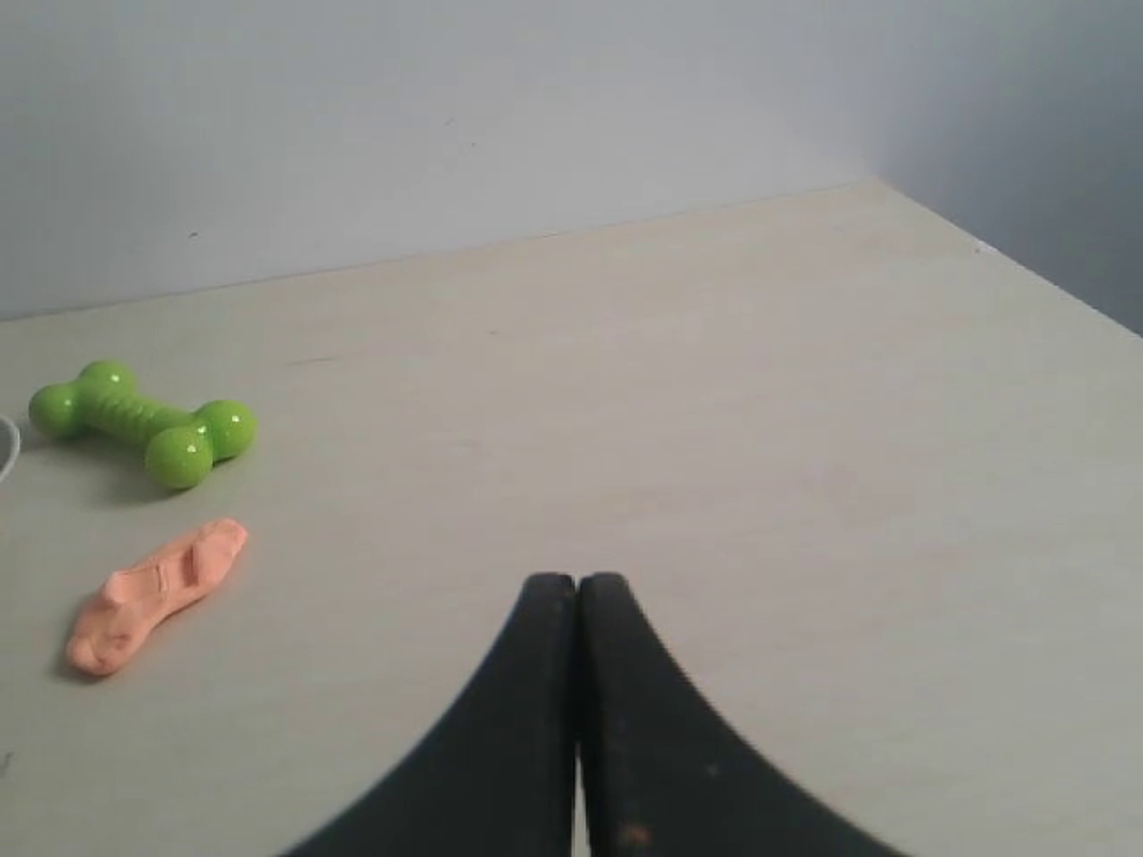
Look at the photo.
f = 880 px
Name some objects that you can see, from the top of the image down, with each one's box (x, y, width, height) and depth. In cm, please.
- green bone toy: [29, 361, 228, 128]; 44.5 cm
- orange plastic toy: [66, 520, 180, 157]; 36.7 cm

